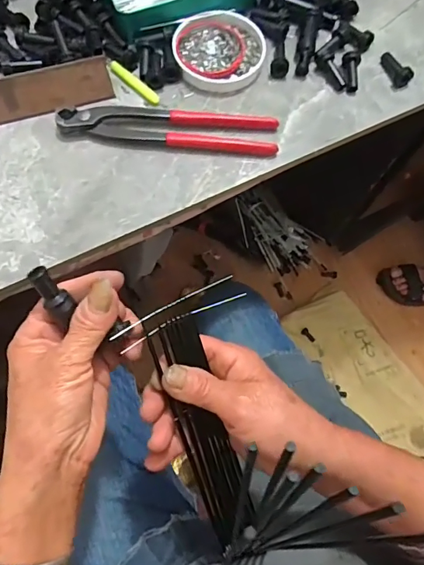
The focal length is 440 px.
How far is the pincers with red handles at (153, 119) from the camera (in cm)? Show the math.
Edges: (57, 126), (276, 144)
True size: about 20.0 cm
Apparent size = sqrt((276 - 57)^2 + (144 - 126)^2) = 220 px
Distance from the camera = focal length * true size / apparent size = 440 * 20.0 / 220 = 40.0 cm
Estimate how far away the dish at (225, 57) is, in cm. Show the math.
Edges: (172, 51), (267, 51)
True size: about 9.3 cm
Apparent size = 267 - 172 = 95 px
Distance from the camera = focal length * true size / apparent size = 440 * 9.3 / 95 = 43.1 cm
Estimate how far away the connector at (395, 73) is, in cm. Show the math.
Edges: (380, 57), (410, 80)
True size: about 3.7 cm
Apparent size = sqrt((410 - 380)^2 + (80 - 57)^2) = 38 px
Distance from the camera = focal length * true size / apparent size = 440 * 3.7 / 38 = 42.8 cm
